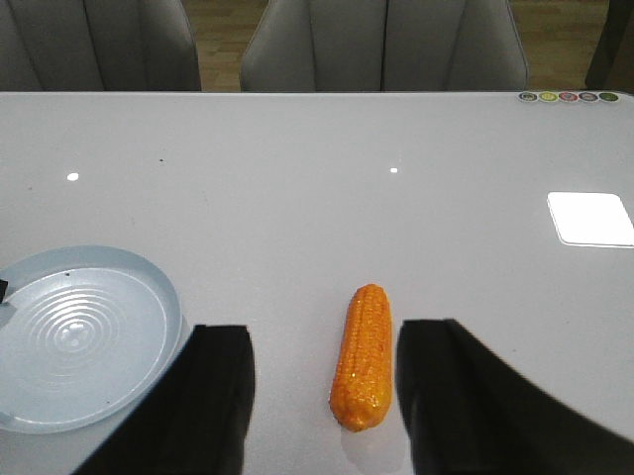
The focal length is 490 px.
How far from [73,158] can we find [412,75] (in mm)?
578

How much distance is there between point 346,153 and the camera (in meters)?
0.654

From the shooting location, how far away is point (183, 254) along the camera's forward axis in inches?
20.89

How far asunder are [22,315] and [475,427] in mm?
508

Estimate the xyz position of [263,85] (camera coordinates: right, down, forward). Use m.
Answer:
(-0.089, -0.246, 0.856)

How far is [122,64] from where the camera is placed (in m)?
1.063

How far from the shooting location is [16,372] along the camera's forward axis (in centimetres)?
43.4

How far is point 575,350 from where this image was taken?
427 mm

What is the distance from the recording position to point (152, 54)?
1006 millimetres

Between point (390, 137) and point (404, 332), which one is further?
point (390, 137)

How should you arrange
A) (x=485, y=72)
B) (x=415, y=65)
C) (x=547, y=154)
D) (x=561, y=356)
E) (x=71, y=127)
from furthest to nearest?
1. (x=415, y=65)
2. (x=485, y=72)
3. (x=71, y=127)
4. (x=547, y=154)
5. (x=561, y=356)

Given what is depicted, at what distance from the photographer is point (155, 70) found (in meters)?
1.025

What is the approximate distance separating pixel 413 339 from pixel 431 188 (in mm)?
510

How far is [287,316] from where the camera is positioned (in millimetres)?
467

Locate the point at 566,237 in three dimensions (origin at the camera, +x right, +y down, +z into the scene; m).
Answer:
(0.270, 0.012, 0.527)

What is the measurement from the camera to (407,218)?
0.558 meters

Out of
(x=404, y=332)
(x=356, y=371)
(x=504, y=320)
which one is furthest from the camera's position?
(x=504, y=320)

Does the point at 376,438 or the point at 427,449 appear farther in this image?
the point at 376,438

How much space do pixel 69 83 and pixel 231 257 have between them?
0.804 metres

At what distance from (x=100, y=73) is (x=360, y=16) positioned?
23.87 inches

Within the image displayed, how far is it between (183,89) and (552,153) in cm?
69.4

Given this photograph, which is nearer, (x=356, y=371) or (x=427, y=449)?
(x=427, y=449)

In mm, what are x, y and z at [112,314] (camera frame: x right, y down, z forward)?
(-195, 85, 476)
